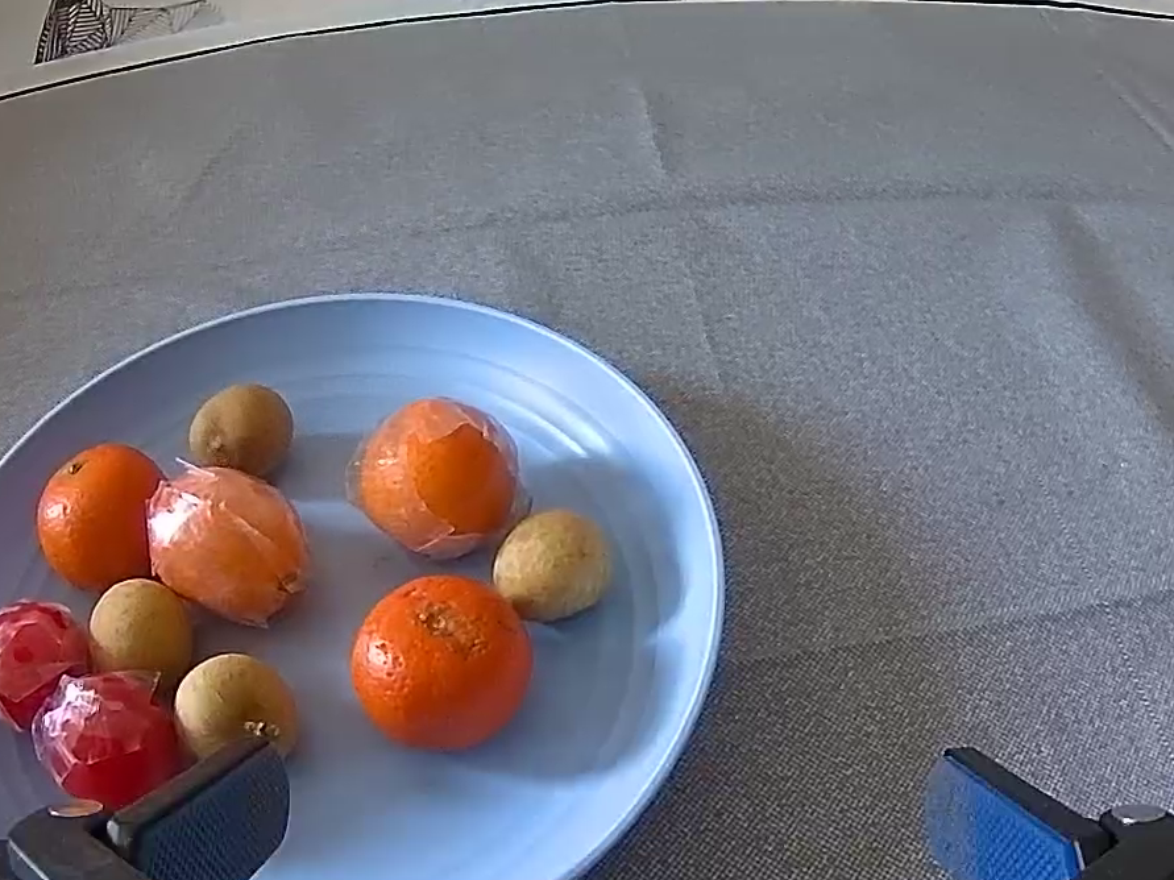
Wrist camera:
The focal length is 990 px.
1. Dragging the brown round fruit @ 240,428 to the left in the image: toward the centre or away from the centre?
Away from the centre.
2. A crop window is centered on the orange fruit @ 438,660. To re-center it on the brown round fruit @ 240,428, which way should it slide, right or left?
Left.
3. In a Cartesian frame with y pointing up over the image, would subtracting the y of the orange fruit @ 438,660 from the y of the brown round fruit @ 240,428 give a positive or negative number?
Positive.
4. Cutting away the image from the bottom up, is the brown round fruit @ 240,428 gone before the orange fruit @ 438,660?
No.
